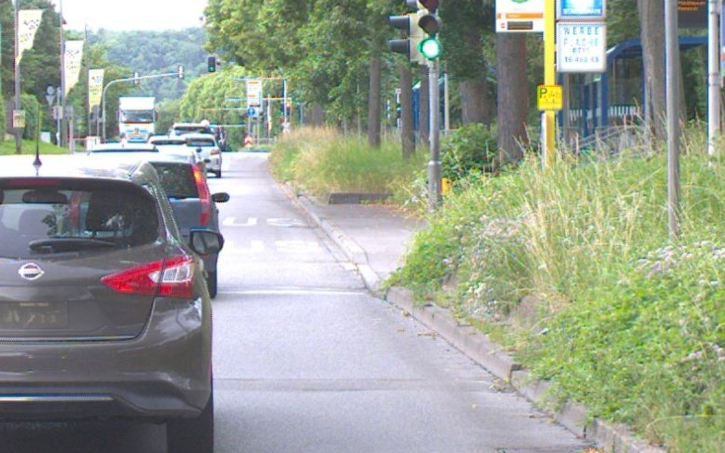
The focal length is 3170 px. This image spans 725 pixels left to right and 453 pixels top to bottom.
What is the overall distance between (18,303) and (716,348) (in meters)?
3.74

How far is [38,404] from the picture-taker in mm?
14663

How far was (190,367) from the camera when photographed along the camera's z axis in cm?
1474

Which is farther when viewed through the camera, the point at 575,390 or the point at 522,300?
the point at 522,300

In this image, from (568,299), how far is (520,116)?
3993 centimetres

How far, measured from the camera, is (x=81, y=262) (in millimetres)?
14763

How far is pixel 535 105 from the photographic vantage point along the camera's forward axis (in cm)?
5510

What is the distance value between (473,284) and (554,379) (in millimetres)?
10859

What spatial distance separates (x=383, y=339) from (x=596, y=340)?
6178mm

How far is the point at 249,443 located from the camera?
1690 centimetres

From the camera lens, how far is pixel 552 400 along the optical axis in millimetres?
19859

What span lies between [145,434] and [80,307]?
3.53 feet

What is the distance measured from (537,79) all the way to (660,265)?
120 ft

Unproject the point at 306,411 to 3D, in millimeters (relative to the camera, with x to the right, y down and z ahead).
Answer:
(-334, 1104, 18983)

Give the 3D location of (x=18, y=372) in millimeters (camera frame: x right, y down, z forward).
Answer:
(-1585, 665, 14553)

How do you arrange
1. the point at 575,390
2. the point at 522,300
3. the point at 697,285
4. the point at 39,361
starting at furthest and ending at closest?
1. the point at 522,300
2. the point at 575,390
3. the point at 697,285
4. the point at 39,361

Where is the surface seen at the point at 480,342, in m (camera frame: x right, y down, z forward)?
(0.93, 0.91, 25.06)

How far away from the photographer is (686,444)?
1508cm

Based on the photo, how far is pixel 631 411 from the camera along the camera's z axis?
657 inches

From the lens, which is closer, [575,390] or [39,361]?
[39,361]

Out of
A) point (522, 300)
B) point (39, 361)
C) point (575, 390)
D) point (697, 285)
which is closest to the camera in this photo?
point (39, 361)

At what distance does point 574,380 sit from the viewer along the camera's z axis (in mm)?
19257
